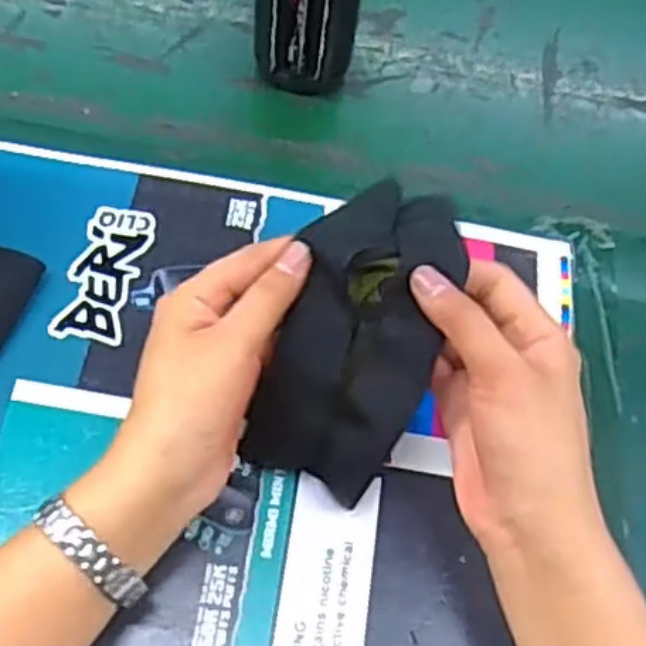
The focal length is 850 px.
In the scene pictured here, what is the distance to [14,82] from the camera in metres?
0.526

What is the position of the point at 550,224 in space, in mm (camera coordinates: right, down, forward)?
(136, -59, 517)

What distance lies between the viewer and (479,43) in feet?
1.923

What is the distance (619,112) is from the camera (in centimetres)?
57.1

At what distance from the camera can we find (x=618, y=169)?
0.551 metres

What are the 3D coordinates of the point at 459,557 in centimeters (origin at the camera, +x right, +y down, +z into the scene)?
(6.7, 11.4, 42.5)

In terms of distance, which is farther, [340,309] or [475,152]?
[475,152]

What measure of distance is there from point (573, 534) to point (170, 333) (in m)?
0.189

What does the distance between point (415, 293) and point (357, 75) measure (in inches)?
9.03

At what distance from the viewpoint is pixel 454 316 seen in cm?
38.0

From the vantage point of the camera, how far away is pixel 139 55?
21.72 inches

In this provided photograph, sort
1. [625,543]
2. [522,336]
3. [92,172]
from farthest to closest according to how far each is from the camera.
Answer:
[92,172], [625,543], [522,336]

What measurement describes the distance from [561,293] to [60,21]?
0.364m

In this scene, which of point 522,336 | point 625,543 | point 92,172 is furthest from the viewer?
point 92,172

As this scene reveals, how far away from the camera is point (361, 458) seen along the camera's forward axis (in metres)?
0.409

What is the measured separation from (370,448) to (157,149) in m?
0.227

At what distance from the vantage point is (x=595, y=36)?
60.5cm

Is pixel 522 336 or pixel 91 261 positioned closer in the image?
pixel 522 336

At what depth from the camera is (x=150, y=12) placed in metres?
0.567

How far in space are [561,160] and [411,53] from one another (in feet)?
0.406

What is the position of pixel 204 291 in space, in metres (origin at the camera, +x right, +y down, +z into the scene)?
(-0.054, -0.015, 0.389)

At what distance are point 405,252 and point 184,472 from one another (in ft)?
0.460

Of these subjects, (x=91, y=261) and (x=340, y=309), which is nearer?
(x=340, y=309)
